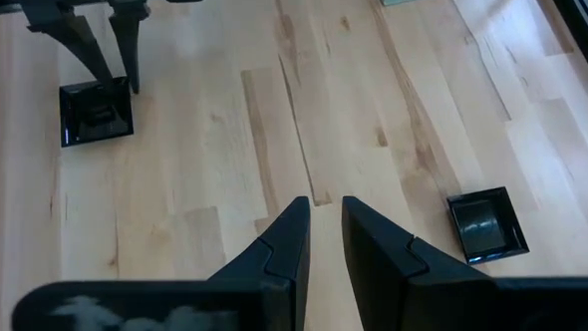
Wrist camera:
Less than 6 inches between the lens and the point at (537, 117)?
nope
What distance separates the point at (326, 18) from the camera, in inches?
14.4 inches
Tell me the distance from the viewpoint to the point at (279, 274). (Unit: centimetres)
5.9 centimetres
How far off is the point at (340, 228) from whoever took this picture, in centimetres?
29.7 centimetres
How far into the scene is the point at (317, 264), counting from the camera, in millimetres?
287 millimetres
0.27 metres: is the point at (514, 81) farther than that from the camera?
yep
